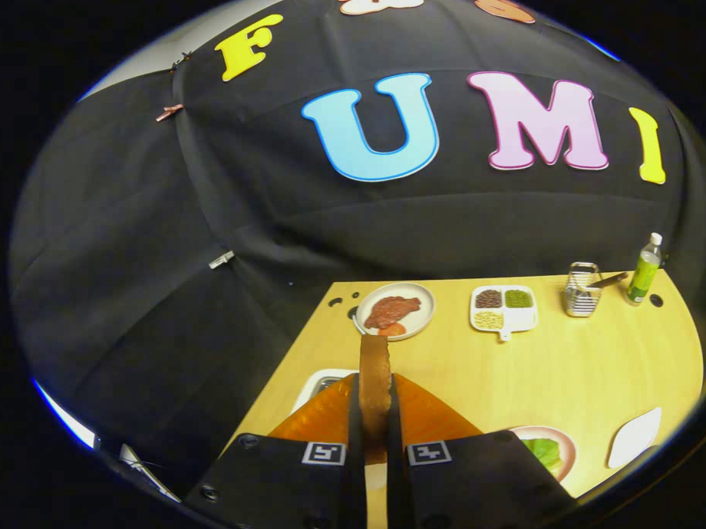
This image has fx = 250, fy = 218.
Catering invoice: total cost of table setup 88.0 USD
> Am I right that pixel (387,103) is closer to the camera than pixel (543,342), or not? (yes/no)
No.
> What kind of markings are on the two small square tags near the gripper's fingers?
They have black-and-white square patterns, like printed tracking markers.
> Estimate depth: the white tray located at (321,380). [millimeters] No need to be exact.
312
> So how far away from us is the point located at (569,367) in this picture? [millimeters] No need to be exact.
292
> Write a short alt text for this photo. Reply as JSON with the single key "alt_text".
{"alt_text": "Fisheye view from a gripper over a table with food and containers, in front of a dark cloth backdrop with colorful letters."}
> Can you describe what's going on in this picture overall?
A wide, round-edged camera view looks past a gripper toward a light wooden-looking table with plates of food, a divided dish, a metal container and a bottle. The gripper's orange fingers are holding a brown piece of something. Behind the table hangs a dark cloth decorated with large cutout letters.
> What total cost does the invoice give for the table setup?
88.0 USD
